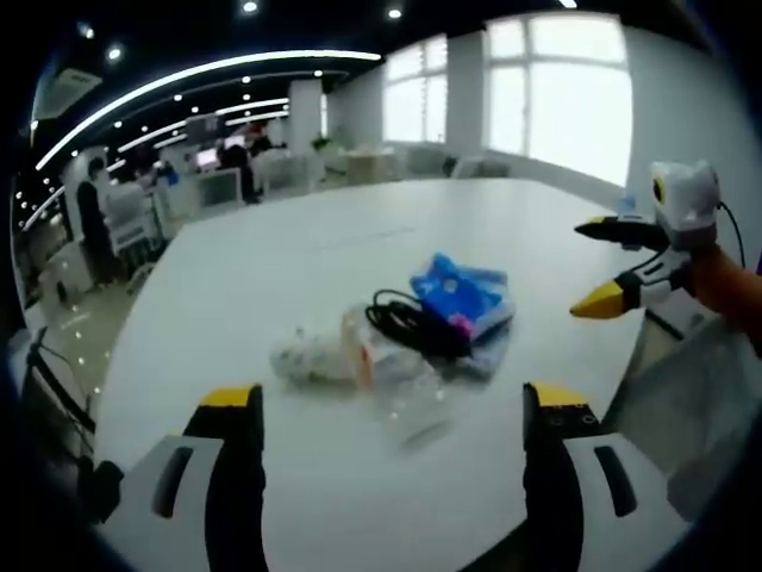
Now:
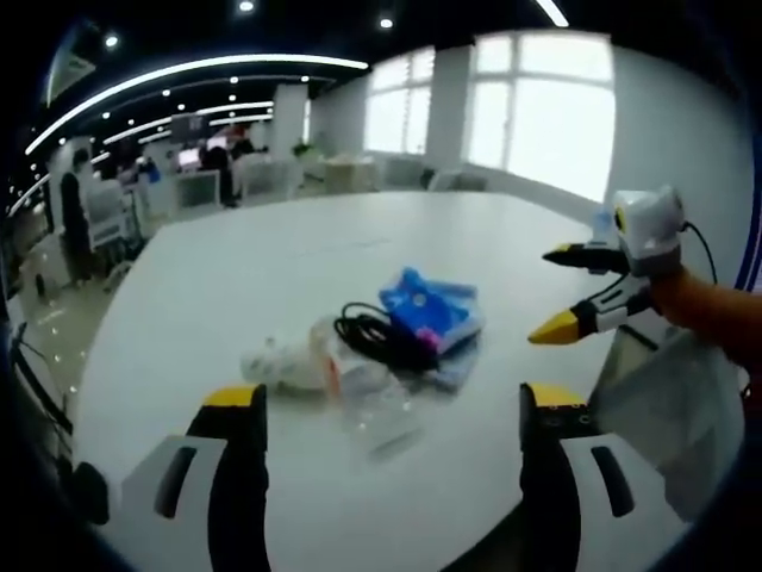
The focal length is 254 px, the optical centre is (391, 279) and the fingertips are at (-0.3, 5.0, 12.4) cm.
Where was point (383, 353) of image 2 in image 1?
[416, 339]
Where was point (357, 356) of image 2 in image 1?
[391, 343]
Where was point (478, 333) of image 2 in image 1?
[509, 319]
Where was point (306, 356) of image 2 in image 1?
[337, 346]
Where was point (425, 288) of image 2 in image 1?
[457, 274]
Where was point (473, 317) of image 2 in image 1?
[504, 302]
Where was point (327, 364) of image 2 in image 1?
[358, 353]
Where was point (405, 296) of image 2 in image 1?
[436, 282]
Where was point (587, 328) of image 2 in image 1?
[630, 302]
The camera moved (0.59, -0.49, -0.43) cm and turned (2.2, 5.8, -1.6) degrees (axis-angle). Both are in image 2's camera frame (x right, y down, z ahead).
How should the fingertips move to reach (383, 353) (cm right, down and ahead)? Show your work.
Same point in image 1: (416, 339)
Lens distortion: small
Corrected for the turn = (416, 339) rotated by (-2.2, -5.8, 1.6) degrees = (388, 349)
Shift in x = 388 - 383 = 5 px, too small to triangulate
Depth by eye ~ 24.5 cm
Right of the camera ~ -0.7 cm
Down from the camera ~ 7.4 cm
Offset = (right, down, depth) - fingertips = (-0.7, 7.4, 24.5) - (-0.3, 5.0, 12.4) = (-0.4, 2.4, 12.1) cm
If I closed now, would that point be between the fingertips? no
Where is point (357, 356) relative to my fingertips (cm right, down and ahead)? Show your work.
Same point in image 1: (391, 343)
Lens distortion: small
Corrected for the turn = (391, 343) rotated by (-2.2, -5.8, 1.6) degrees = (363, 353)
Shift in x = 363 - 357 = 6 px, too small to triangulate
Depth by eye ~ 23.7 cm
Right of the camera ~ -3.2 cm
Down from the camera ~ 7.6 cm
Offset = (right, down, depth) - fingertips = (-3.2, 7.6, 23.7) - (-0.3, 5.0, 12.4) = (-2.9, 2.6, 11.3) cm
If I closed now, would that point be between the fingertips? no
